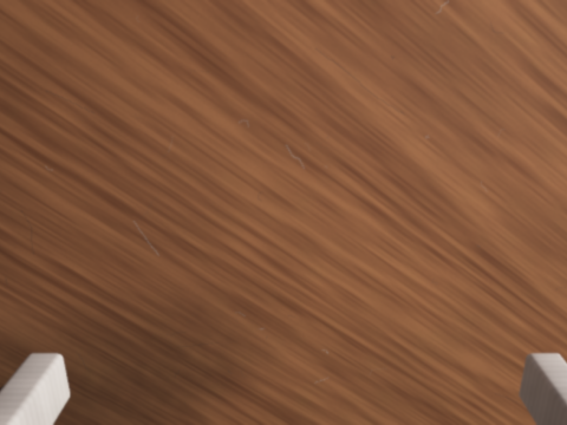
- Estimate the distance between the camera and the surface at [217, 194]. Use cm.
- Somewhere near 15.3 cm.
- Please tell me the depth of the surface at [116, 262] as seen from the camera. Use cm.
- Maybe 16.1 cm.
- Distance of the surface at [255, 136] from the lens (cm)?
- The depth is 14.7 cm.
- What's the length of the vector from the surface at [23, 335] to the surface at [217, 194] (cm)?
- My estimate is 8.4 cm.
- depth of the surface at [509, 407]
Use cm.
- Approximately 18.1 cm.
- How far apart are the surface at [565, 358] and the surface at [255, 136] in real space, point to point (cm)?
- About 13.4 cm, straight-line.
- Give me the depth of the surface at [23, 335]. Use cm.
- It's about 17.0 cm away.
